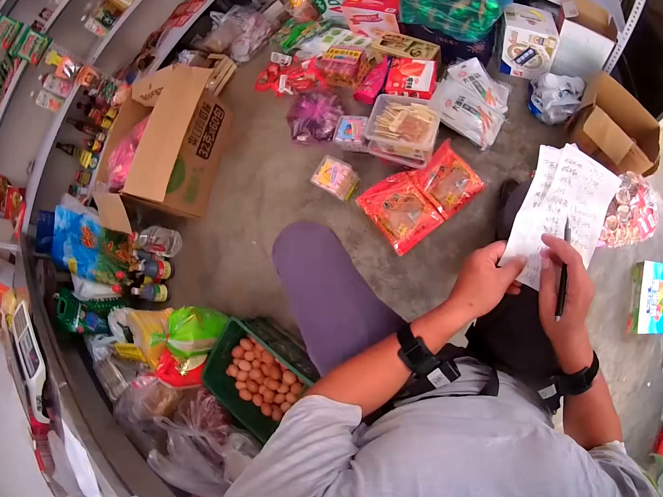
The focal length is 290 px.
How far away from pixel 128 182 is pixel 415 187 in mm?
1005

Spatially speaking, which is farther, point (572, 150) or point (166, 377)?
point (166, 377)

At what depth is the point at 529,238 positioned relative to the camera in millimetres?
339

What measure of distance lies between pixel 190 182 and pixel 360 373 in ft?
3.569

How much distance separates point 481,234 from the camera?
0.866 m

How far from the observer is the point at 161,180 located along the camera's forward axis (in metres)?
0.874

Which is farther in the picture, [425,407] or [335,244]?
[335,244]

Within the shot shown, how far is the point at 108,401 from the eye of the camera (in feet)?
3.718

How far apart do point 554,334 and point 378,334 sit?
0.278 metres

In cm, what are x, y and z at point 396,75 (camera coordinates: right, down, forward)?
(22.8, -61.9, 88.5)

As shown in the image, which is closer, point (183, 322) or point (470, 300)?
point (470, 300)

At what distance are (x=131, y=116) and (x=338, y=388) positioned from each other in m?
1.453

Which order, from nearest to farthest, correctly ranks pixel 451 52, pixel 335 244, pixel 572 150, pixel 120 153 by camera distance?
pixel 572 150, pixel 335 244, pixel 451 52, pixel 120 153

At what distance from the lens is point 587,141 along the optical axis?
24.51 inches

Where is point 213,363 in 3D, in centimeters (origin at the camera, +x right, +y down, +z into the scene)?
(-43.8, 42.6, 95.2)

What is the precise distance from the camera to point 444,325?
341 millimetres

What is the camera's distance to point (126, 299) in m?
1.195

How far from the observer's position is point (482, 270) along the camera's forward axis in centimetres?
33.7

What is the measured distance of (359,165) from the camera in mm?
1035

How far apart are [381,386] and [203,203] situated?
118.0 cm

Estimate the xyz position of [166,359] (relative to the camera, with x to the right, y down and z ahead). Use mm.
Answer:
(-631, 422, 918)

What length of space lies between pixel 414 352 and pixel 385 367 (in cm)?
4.2

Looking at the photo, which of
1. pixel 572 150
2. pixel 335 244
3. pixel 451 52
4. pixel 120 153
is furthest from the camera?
pixel 120 153
